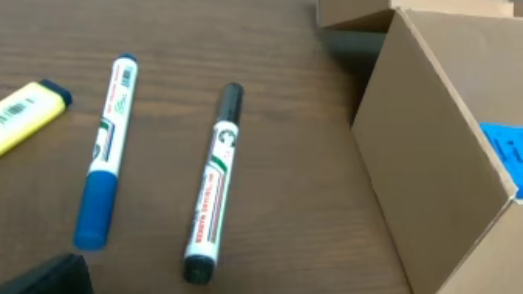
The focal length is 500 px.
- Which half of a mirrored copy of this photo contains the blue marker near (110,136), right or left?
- Right
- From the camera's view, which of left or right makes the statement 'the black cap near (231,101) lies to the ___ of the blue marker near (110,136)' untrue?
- Left
